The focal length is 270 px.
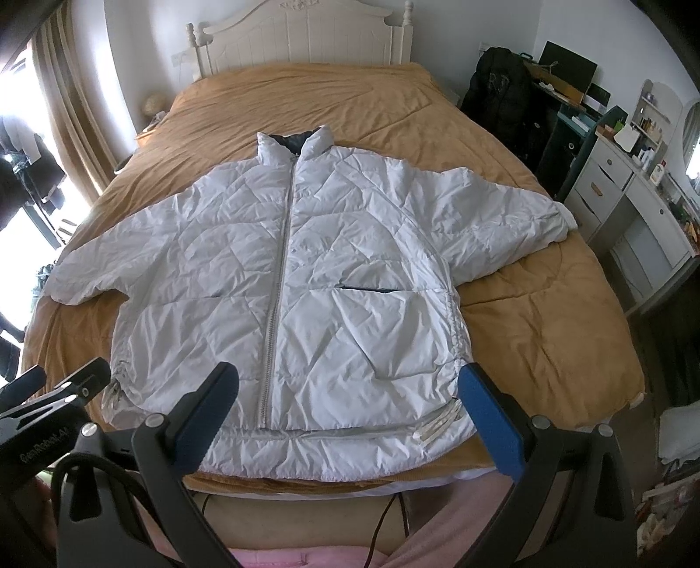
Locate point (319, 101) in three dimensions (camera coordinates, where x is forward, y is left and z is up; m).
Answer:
(0.897, 0.109, 0.762)

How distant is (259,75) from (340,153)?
1227 mm

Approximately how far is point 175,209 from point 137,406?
0.42 m

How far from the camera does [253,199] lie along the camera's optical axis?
1.643 feet

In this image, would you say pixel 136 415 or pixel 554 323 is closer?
pixel 136 415

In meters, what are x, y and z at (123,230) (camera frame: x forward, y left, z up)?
(0.463, 0.529, 0.136)

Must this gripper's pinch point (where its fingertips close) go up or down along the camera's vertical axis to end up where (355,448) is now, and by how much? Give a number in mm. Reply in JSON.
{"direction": "down", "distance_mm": 129}

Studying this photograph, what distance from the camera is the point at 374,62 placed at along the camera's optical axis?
4.292 ft

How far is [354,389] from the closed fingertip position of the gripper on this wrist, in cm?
16.1

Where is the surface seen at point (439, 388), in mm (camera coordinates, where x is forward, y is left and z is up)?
(263, -101, -108)

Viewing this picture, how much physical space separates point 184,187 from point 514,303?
2.585 ft

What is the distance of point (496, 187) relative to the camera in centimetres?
50.7

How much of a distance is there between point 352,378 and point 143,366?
0.29 meters

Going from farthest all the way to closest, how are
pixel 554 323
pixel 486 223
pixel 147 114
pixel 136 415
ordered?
1. pixel 147 114
2. pixel 486 223
3. pixel 554 323
4. pixel 136 415

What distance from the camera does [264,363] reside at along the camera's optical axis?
31.3 centimetres

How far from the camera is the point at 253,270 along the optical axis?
1.327ft

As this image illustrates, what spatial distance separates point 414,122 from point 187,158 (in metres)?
0.75

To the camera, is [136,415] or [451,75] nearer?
[136,415]

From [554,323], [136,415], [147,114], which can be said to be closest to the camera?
[136,415]

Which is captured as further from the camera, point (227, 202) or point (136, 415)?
point (227, 202)

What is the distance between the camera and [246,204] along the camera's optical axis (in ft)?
1.61

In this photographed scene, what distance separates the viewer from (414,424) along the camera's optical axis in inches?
9.82

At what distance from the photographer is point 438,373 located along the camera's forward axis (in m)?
0.28

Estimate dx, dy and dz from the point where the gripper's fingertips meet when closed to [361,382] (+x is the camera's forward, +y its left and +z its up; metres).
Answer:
(0.148, -0.015, -0.066)

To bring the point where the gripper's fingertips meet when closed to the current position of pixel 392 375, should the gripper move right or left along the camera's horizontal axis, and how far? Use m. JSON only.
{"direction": "right", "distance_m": 0.051}

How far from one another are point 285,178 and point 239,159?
0.22 metres

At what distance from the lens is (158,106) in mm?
1237
